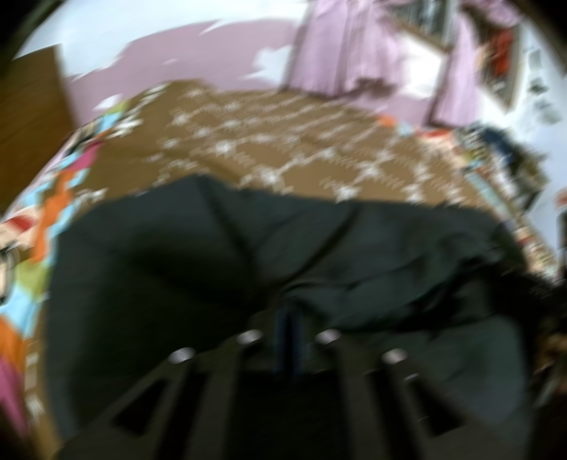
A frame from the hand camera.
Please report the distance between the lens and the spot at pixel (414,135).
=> 0.630 metres
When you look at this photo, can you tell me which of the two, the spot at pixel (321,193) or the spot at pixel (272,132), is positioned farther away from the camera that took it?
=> the spot at pixel (272,132)
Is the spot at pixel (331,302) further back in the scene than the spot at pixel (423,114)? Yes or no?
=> no
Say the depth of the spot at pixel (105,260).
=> 0.092 metres
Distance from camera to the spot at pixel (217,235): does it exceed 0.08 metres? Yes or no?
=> yes
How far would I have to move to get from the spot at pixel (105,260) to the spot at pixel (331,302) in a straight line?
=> 0.132 metres
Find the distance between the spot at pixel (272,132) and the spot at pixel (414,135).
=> 0.563 metres
